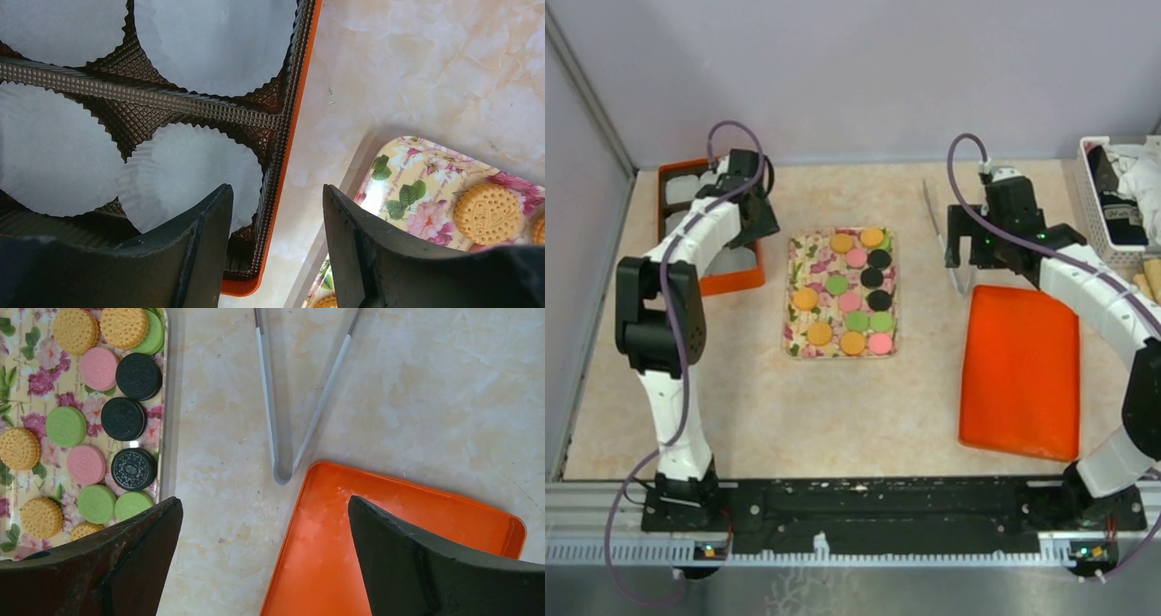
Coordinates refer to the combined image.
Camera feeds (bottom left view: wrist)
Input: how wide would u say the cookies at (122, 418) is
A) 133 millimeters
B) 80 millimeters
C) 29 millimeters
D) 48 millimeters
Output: D)
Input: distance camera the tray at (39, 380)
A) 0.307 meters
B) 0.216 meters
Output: A)
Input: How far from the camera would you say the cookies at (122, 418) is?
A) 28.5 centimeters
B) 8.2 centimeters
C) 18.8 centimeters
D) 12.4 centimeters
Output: A)
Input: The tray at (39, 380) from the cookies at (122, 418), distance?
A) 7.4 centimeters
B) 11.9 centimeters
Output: B)
